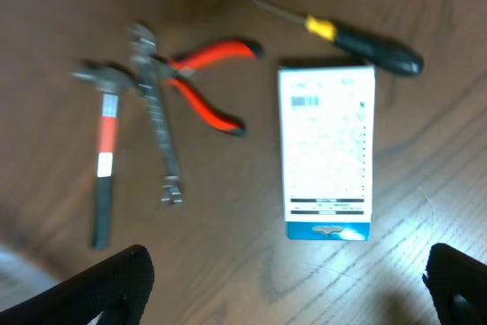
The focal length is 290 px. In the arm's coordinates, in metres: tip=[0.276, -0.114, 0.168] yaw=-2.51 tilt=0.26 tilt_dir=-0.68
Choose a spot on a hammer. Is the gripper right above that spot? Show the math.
Hammer: at (111, 80)
Spot straight below the gripper: (298, 169)
Gap right in the image ≈ -0.168 m
Gap up in the image ≈ 0.077 m
Image right, in the arm's axes = (cos(yaw), sin(yaw)) = (cos(-2.51), sin(-2.51)) = (-0.807, -0.590)
Image up, in the arm's axes = (-sin(yaw), cos(yaw)) = (0.590, -0.807)
Move = gap right × image right + gap up × image up = -0.168 × (-0.807, -0.590) + 0.077 × (0.590, -0.807) = (0.181, 0.037) m
Target = tip + move = (0.276, -0.114) + (0.181, 0.037) = (0.457, -0.077) m
Distance to move = √(0.181² + 0.037²) = 0.185 m
Lined up (within 0.02 m)? 0.185 ≥ 0.02, so no
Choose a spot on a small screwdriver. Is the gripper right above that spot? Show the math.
Small screwdriver: at (380, 50)
Spot straight below the gripper: (298, 169)
Gap right in the image ≈ 0.064 m
Gap up in the image ≈ 0.098 m
Image right, in the arm's axes = (cos(yaw), sin(yaw)) = (cos(-2.51), sin(-2.51)) = (-0.807, -0.590)
Image up, in the arm's axes = (-sin(yaw), cos(yaw)) = (0.590, -0.807)
Move = gap right × image right + gap up × image up = 0.064 × (-0.807, -0.590) + 0.098 × (0.590, -0.807) = (0.006, -0.117) m
Target = tip + move = (0.276, -0.114) + (0.006, -0.117) = (0.282, -0.231) m
Distance to move = √(0.006² + (-0.117)²) = 0.117 m
Lined up (within 0.02 m)? 0.117 ≥ 0.02, so no
